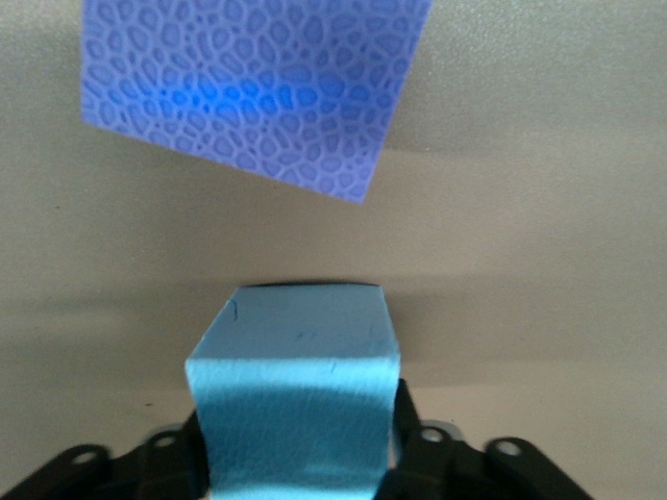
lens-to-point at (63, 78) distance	143mm
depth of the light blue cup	not in this picture
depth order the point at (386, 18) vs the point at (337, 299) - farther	the point at (337, 299)
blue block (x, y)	(296, 401)
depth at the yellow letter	no yellow letter visible
